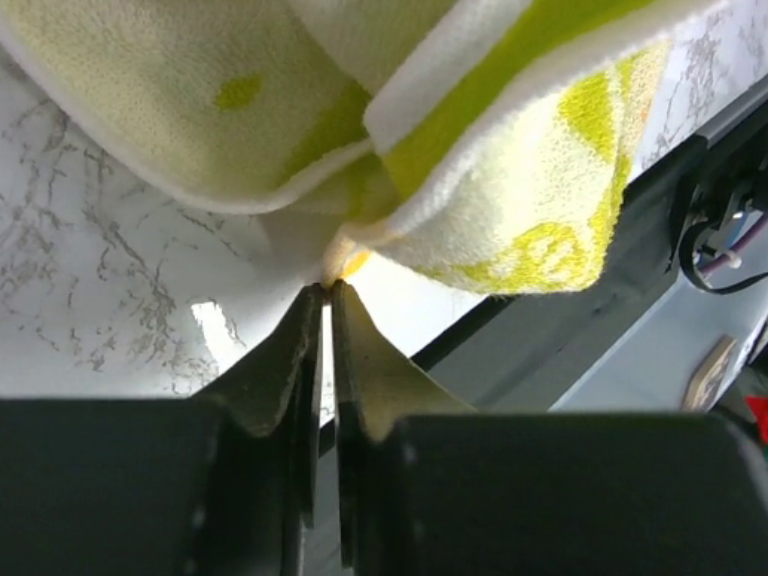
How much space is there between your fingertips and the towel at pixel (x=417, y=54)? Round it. Distance is 9 cm.
